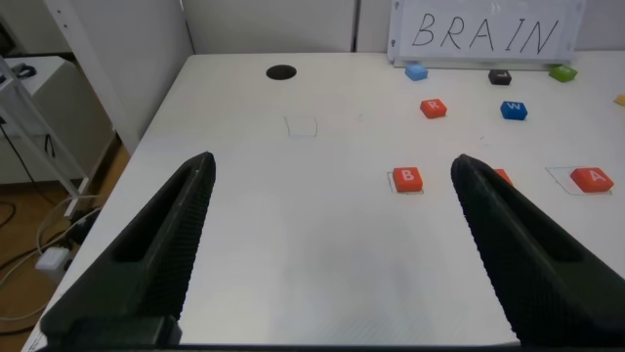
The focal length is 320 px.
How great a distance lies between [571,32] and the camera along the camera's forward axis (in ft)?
1.90

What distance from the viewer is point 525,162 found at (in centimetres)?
42.8

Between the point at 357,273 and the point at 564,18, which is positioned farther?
the point at 564,18

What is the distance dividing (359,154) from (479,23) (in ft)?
1.24

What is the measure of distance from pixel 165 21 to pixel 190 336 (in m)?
0.53

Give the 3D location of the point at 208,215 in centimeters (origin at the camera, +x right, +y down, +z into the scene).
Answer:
(-11.5, 4.8, 37.1)

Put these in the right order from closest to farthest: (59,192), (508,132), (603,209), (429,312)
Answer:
(429,312)
(603,209)
(508,132)
(59,192)

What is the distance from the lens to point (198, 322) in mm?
285

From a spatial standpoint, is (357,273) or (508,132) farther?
(508,132)

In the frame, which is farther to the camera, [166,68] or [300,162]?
[166,68]

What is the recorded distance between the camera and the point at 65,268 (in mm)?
976

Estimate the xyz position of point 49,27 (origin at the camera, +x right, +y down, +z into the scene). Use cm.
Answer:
(-167.7, -95.8, 203.6)

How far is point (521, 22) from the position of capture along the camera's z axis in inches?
22.81

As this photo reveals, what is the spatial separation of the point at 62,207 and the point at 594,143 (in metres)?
1.66

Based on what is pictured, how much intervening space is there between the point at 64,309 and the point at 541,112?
0.63 m

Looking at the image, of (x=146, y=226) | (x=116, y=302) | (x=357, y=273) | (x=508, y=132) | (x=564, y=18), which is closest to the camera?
(x=116, y=302)

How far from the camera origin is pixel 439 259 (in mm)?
329

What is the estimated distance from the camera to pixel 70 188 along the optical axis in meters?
1.21

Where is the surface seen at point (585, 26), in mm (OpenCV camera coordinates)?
(556, -295, 623)

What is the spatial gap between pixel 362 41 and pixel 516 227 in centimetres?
62.9

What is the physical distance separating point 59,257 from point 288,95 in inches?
36.74

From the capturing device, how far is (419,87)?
0.56m

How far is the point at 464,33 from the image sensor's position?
589 millimetres
